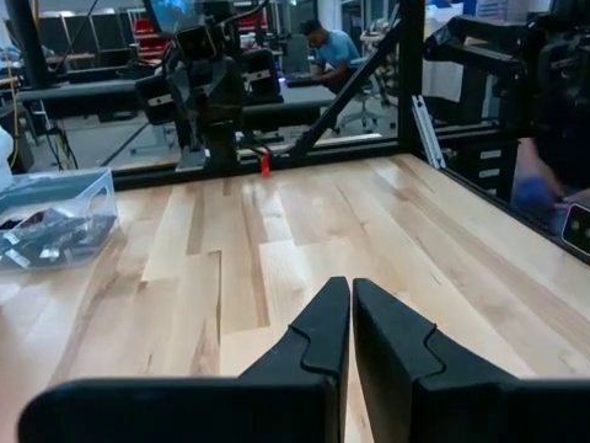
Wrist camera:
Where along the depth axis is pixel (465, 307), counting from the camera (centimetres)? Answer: 34.1 cm
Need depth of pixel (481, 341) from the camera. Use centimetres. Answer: 30.3 cm
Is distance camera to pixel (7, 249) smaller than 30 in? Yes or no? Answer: yes
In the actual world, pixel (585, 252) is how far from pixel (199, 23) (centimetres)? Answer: 51.7 cm
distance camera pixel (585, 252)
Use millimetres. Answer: 374 mm
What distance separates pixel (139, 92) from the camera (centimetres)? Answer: 54.2 cm
